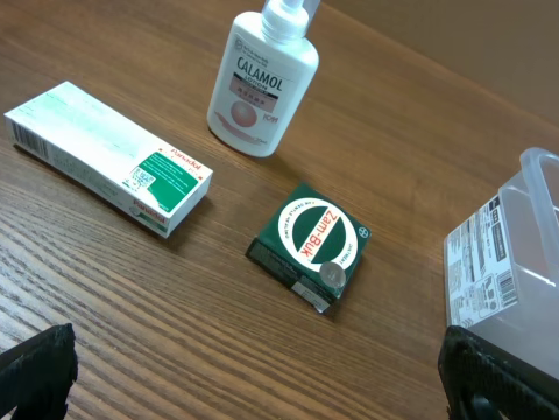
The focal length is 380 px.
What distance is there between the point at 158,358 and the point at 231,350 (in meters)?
0.04

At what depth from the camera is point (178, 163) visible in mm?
238

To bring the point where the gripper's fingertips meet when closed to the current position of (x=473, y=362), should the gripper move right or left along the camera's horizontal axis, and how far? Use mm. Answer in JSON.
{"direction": "right", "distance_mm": 47}

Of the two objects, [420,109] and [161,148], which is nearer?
[161,148]

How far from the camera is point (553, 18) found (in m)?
0.50

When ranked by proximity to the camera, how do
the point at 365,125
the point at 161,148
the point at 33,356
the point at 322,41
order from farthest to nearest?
1. the point at 322,41
2. the point at 365,125
3. the point at 161,148
4. the point at 33,356

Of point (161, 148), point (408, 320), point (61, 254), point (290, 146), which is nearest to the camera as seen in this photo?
point (61, 254)

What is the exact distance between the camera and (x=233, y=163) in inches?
11.64

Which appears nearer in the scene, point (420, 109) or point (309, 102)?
point (309, 102)

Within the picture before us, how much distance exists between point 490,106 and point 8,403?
606 millimetres

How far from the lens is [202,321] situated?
0.701 ft

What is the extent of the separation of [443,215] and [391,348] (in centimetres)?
15.4

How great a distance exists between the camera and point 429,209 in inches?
13.75

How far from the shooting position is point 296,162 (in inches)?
12.71

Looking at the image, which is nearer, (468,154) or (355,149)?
(355,149)

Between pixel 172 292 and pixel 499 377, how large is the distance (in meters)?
0.18

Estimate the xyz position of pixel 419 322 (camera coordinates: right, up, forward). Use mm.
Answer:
(98, -79, 270)

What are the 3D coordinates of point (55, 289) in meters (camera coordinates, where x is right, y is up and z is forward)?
(-0.119, -0.042, 0.194)

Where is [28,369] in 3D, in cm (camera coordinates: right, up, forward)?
(-5.1, -3.2, 7.4)

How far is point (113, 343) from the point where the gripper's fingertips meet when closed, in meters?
0.13

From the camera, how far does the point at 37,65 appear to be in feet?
0.93

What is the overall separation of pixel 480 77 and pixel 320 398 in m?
0.53

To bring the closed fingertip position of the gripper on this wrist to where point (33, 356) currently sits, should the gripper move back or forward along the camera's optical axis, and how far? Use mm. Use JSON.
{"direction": "back", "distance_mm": 20}

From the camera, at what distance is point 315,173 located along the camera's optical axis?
32.3 cm

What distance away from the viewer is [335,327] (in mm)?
244

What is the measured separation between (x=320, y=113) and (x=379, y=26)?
0.866ft

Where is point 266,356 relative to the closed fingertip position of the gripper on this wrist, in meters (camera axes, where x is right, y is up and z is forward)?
(-0.002, -0.050, 0.120)
